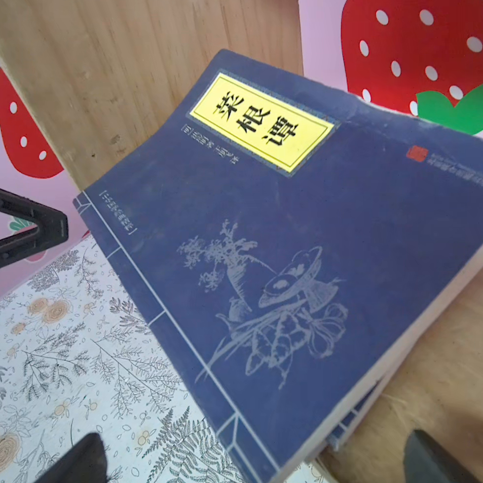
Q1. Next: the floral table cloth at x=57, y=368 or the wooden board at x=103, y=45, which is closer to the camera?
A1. the wooden board

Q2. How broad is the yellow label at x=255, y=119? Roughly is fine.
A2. 30 mm

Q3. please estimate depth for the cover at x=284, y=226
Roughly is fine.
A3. 138 mm

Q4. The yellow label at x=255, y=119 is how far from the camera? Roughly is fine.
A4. 173 mm

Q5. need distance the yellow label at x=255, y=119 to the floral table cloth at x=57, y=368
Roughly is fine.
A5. 404 mm

